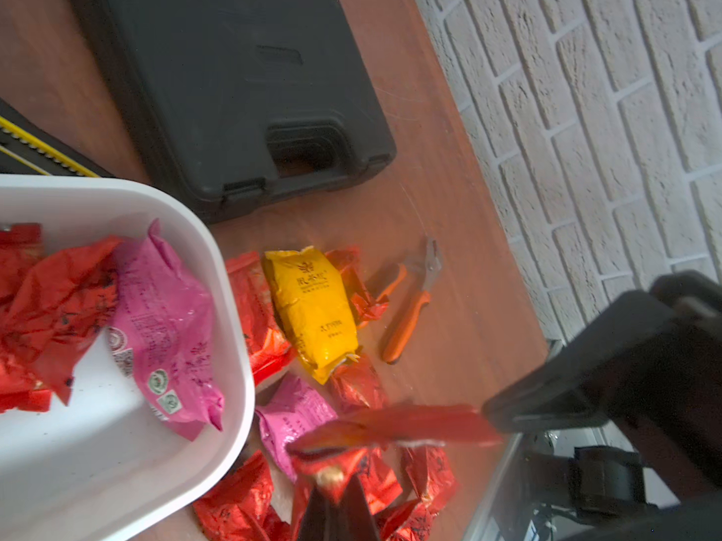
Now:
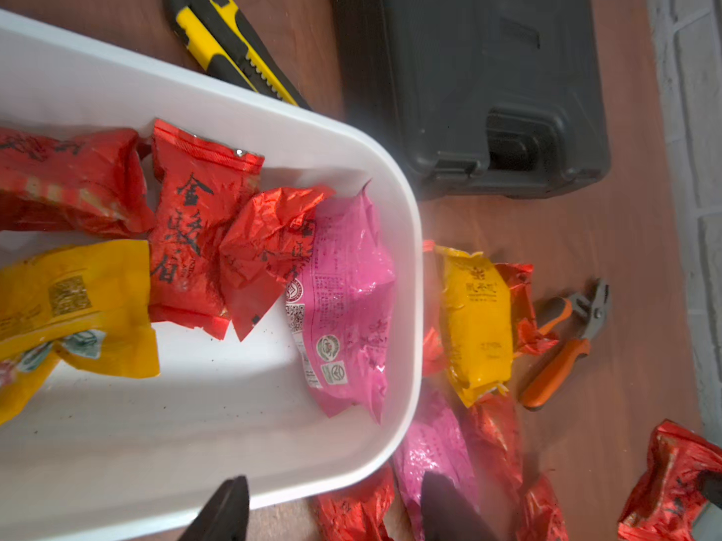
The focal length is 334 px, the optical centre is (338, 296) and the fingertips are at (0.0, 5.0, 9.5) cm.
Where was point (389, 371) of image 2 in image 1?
[222, 383]
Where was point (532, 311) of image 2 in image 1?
[363, 284]
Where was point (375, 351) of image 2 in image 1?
[200, 371]
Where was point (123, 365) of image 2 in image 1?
out of view
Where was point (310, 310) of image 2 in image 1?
[139, 351]
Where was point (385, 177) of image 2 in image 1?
[168, 213]
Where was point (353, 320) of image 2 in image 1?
[178, 348]
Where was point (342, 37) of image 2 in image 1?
[109, 84]
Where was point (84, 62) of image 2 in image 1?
out of view
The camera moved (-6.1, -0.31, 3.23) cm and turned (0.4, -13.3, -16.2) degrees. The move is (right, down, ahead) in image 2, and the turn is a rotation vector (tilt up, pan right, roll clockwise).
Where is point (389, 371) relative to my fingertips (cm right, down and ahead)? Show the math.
Match in image 1: (222, 383)
Lens distortion: small
Corrected for the turn = (222, 383) rotated by (-0.4, 13.3, 16.2) degrees = (284, 357)
Shift in x = 284 - 389 = -105 px
Pixels from centre = 284 - 338 = -54 px
Depth = (focal length * move right - pixels from centre * move ahead) / shift = (334 * (-6.1) - (-54) * 3.23) / (-105) = (-2037.4 - (-174.42)) / (-105) = -1862.98 / (-105) = 17.7 cm
Right of the camera ~ 2.7 cm
Down from the camera ~ 3.8 cm
Offset = (right, down, depth) - fingertips = (2.7, 3.8, 17.7) - (0.0, 5.0, 9.5) = (2.7, -1.2, 8.2) cm
Between the fingers? no
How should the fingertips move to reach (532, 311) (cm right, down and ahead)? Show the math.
Match in image 1: (363, 284)
Lens distortion: small
Corrected for the turn = (363, 284) rotated by (-0.4, 13.3, 16.2) degrees = (445, 305)
Shift in x = 445 - 532 = -87 px
Pixels from centre = 445 - 338 = 107 px
Depth = (focal length * move right - pixels from centre * move ahead) / shift = (334 * (-6.1) - 107 * 3.23) / (-87) = (-2037.4 - 345.61) / (-87) = -2383.01 / (-87) = 27.4 cm
Right of the camera = (x - centre x) * depth / focal length = (532 - 338) * 27.4 / 334 = 15.9 cm
Down from the camera = (y - centre y) * depth / focal length = (311 - 296) * 27.4 / 334 = 1.2 cm
Offset = (right, down, depth) - fingertips = (15.9, 1.2, 27.4) - (0.0, 5.0, 9.5) = (15.9, -3.8, 17.9) cm
Between the fingers? no
